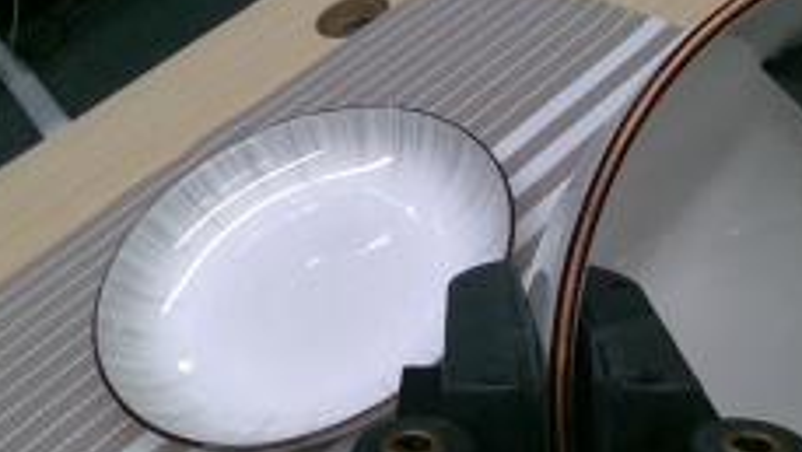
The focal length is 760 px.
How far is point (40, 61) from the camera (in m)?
1.920
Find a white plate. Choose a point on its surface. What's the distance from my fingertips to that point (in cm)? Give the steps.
Where the fingertips would meet: at (537, 341), depth ~ 11.4 cm
White plate: at (288, 261), depth ~ 34.8 cm
Ahead = object depth - fingertip depth = 34.8 - 11.4 = 23.4 cm
Right of the fingertips ~ -9.4 cm
Down from the fingertips ~ -2.1 cm
Total distance = sqrt(ahead**2 + right**2 + down**2) = sqrt(23.4**2 + (-9.4)**2 + (-2.1)**2) = 25.3 cm
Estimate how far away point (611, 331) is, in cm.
8.4
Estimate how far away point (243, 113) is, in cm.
44.4
